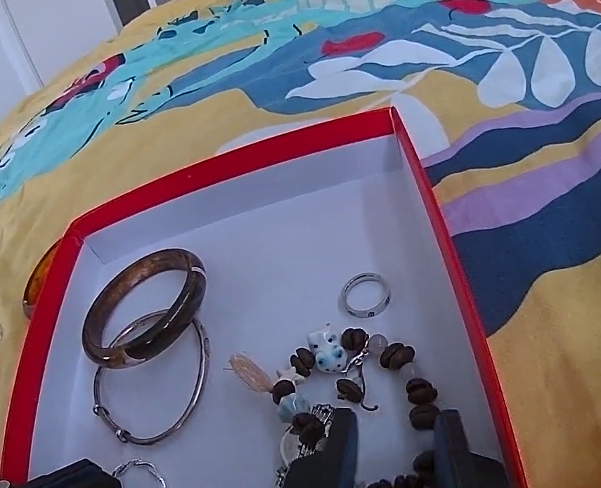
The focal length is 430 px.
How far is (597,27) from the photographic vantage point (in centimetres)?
29.3

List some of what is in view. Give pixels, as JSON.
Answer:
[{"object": "twisted silver hoop", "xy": [147, 486]}, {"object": "brown bangle", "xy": [143, 305]}, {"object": "thin silver bangle", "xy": [152, 381]}, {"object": "small silver ring", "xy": [365, 293]}]

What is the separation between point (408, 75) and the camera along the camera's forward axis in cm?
29.9

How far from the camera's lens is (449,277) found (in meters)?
0.14

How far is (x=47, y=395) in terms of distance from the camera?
18.6 cm

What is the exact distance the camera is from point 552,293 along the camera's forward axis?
147mm

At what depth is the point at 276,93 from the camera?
345mm

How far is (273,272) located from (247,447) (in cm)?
8.5

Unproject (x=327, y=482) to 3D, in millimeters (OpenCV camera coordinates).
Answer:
(4, 49, 80)

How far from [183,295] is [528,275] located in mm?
152

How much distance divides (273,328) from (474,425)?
95 mm

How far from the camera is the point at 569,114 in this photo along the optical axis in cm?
22.4

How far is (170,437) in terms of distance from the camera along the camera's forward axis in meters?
0.16

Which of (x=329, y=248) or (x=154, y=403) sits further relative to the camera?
(x=329, y=248)

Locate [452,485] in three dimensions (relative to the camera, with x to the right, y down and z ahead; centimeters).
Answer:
(3.0, 5.0, 7.5)

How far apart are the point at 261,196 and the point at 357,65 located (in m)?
0.17

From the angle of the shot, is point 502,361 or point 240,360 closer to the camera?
point 502,361

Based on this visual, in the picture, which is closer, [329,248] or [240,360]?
[240,360]
